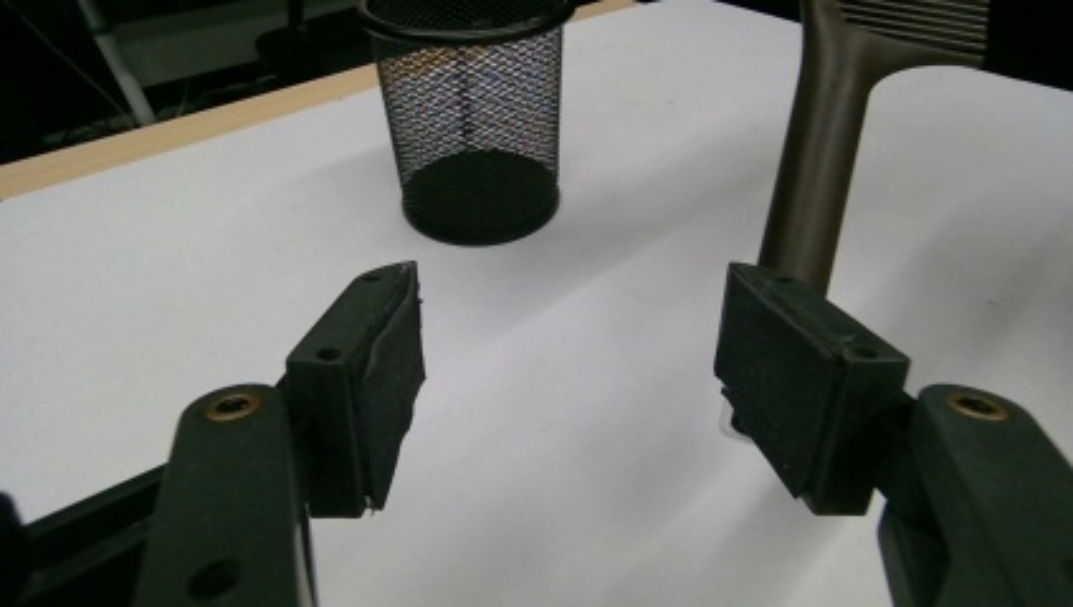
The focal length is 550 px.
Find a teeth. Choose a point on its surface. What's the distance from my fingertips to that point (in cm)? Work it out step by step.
Where the fingertips would meet: at (585, 313), depth ≈ 11.2 cm
Teeth: at (940, 24), depth ≈ 14.7 cm
Forward = object depth - fingertip depth = 14.7 - 11.2 = 3.5 cm
Right of the fingertips ≈ 9.9 cm
Down from the fingertips ≈ -7.8 cm
Distance = sqrt(forward^2 + right^2 + down^2) = sqrt(3.5^2 + 9.9^2 + (-7.8)^2) = 13.1 cm
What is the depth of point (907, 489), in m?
0.069
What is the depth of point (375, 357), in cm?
7.9
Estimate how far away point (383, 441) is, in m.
0.083
